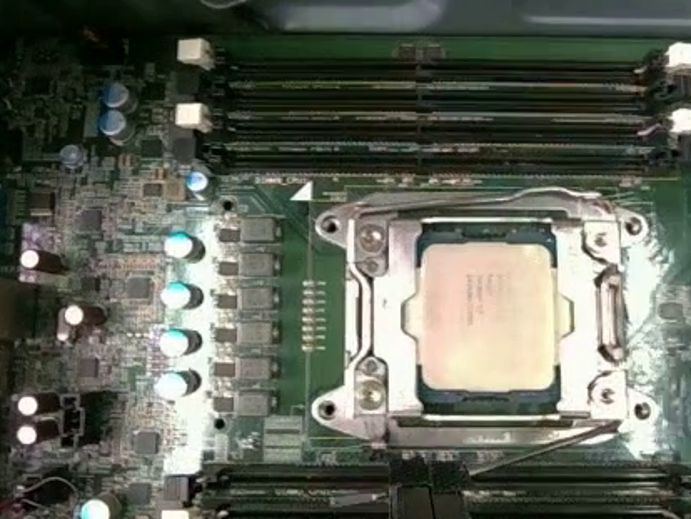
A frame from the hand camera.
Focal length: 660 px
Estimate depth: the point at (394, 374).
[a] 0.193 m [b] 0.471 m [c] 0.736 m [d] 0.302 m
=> a
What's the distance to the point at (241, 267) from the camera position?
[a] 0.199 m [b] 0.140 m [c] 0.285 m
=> a
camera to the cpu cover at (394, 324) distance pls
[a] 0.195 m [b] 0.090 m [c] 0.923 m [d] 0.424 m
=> a
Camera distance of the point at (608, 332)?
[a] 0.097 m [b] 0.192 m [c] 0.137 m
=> b
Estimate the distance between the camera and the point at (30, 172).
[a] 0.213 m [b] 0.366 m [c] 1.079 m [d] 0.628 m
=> a
